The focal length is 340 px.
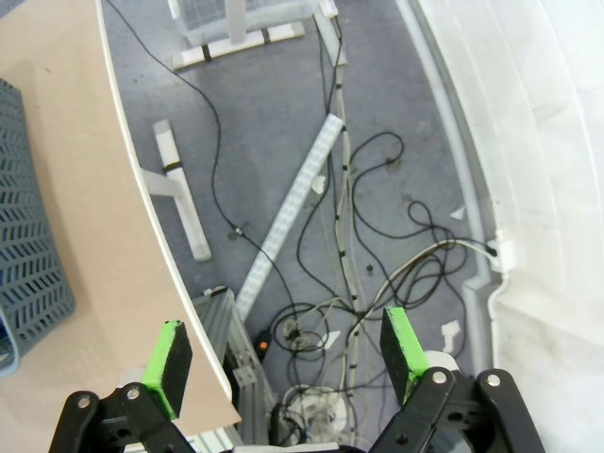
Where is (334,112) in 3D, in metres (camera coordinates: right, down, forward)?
(0.118, -0.444, 1.194)

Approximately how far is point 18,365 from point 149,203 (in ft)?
0.660

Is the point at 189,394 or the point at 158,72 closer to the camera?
the point at 189,394

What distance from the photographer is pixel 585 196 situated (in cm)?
75.6

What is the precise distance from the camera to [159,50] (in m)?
1.096

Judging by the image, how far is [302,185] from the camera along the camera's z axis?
116.9 cm

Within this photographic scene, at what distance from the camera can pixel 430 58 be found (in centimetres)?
118.7

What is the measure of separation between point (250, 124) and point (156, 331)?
3.194ft

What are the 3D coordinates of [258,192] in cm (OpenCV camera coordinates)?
(-15.3, -14.7, 119.1)

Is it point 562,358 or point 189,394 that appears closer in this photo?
point 189,394

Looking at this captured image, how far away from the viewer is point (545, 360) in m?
0.973

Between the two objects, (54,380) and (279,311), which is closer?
(54,380)

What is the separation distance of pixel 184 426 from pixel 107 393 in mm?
99

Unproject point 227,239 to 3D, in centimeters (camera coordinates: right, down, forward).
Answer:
(-26.1, 1.5, 119.4)

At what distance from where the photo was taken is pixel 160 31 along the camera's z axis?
108.8cm

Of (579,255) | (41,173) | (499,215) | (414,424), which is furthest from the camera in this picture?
(499,215)

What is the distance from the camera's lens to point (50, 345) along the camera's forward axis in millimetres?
311

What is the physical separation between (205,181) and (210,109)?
10.24 inches

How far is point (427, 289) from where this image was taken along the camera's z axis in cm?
130.5

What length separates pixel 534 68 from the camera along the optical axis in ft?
2.525

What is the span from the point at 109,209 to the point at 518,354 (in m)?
1.444

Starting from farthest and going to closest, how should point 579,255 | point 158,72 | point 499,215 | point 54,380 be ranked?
point 499,215 > point 158,72 > point 579,255 > point 54,380

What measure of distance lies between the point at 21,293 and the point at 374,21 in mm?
1421
